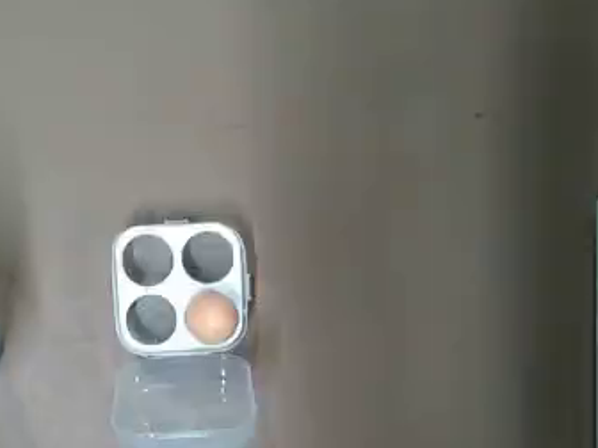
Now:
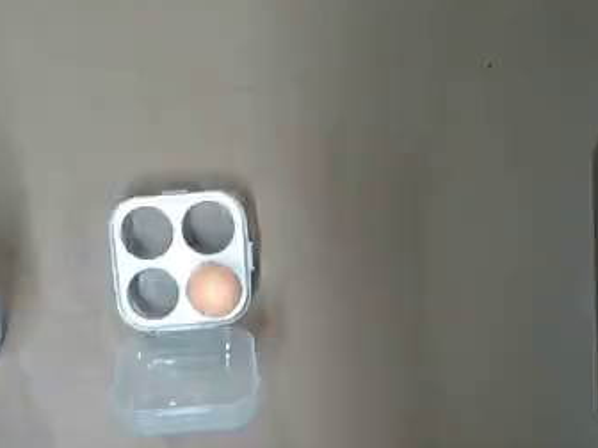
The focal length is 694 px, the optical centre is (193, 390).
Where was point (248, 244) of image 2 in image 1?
[246, 275]
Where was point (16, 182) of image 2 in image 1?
[21, 206]
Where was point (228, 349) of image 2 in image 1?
[224, 375]
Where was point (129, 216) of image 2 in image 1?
[130, 243]
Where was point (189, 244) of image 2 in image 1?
[188, 273]
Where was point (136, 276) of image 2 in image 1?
[135, 302]
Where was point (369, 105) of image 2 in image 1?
[364, 147]
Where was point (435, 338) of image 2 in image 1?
[421, 371]
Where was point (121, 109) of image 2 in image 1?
[127, 141]
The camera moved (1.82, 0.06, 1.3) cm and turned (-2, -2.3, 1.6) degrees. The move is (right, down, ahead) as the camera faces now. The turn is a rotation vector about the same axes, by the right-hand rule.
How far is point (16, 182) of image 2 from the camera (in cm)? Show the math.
Same point in image 1: (21, 206)
Lens distortion: small
Without the rotation = (21, 206) rotated by (2, 2.3, -1.6) degrees = (43, 186)
Shift in x = 43 - 16 = 27 px
Pixels from centre = 43 - 193 = -150 px
Depth = (focal length * move right - pixels from centre * move ahead) / shift = (694 * 1.82 - (-150) * 1.3) / 27 = (1263.08 - (-195)) / 27 = 1458.08 / 27 = 54.0 cm
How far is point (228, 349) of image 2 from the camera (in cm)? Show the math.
Same point in image 1: (224, 375)
Lens distortion: small
Without the rotation = (224, 375) rotated by (2, 2.3, -1.6) degrees = (251, 349)
Shift in x = 251 - 228 = 23 px
Pixels from centre = 251 - 193 = 58 px
Depth = (focal length * move right - pixels from centre * move ahead) / shift = (694 * 1.82 - 58 * 1.3) / 23 = (1263.08 - 75.4) / 23 = 1187.68 / 23 = 51.6 cm
